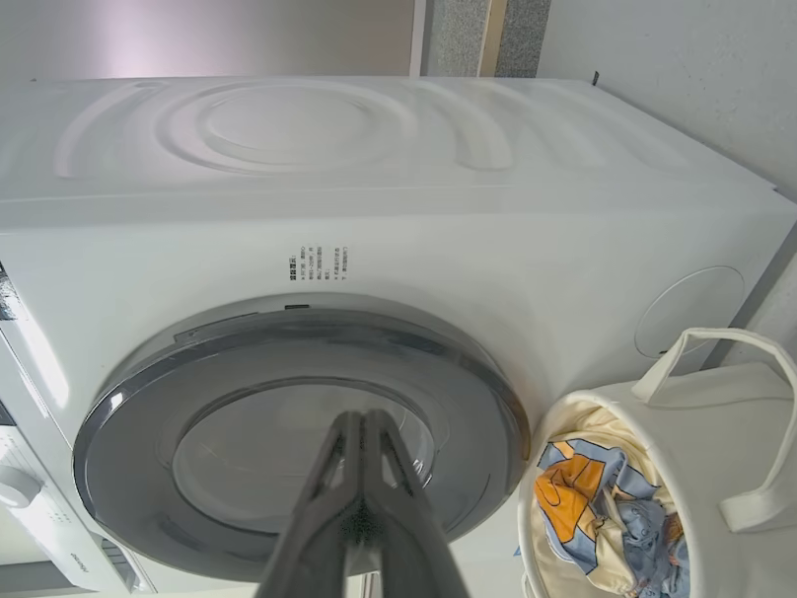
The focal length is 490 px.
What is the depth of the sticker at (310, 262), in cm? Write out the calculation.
Actual span: about 4.9 cm
Opposite edges: (288, 262), (349, 262)
Span in the image = 349 - 288 = 61 px
Depth = focal length * actual span / span in the image = 490 * 4.9 / 61 = 39.4 cm
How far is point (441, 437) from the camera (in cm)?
52.6
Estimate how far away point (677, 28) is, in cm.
59.1
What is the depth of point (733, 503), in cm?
34.3
